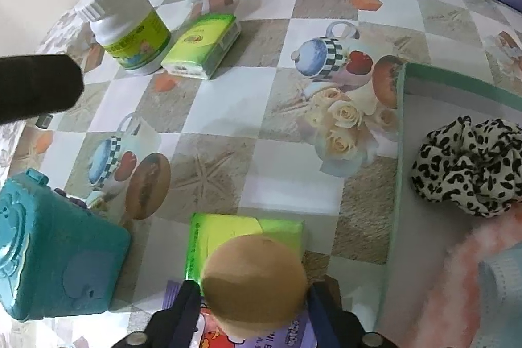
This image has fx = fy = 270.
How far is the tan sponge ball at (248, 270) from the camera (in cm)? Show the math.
Real size ≈ 4.6 cm
Endpoints: (237, 236), (270, 333)
Size in pixels = √((270 − 237)² + (333 − 236)²) = 102 px
Distance from the camera = focal length × real size ÷ size in pixels = 270 × 4.6 ÷ 102 = 12.2 cm
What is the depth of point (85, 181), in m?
0.22
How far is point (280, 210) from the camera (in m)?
0.17
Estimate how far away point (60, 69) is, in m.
0.06
